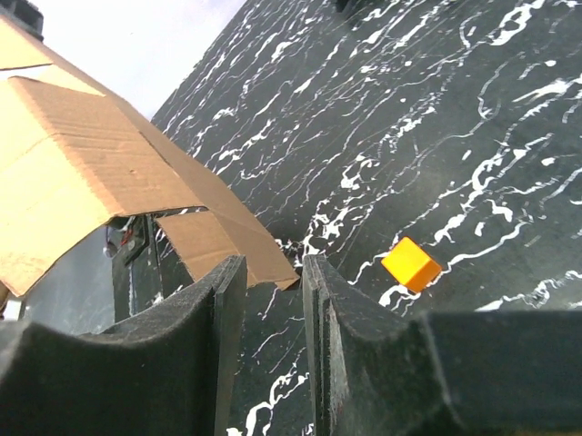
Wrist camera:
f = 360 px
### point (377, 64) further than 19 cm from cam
yes

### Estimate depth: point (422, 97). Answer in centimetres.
35.7 cm

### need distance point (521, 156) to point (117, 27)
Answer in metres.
0.776 m

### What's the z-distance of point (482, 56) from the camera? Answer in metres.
0.330 m

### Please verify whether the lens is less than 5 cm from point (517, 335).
yes

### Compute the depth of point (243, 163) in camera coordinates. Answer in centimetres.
51.7 cm

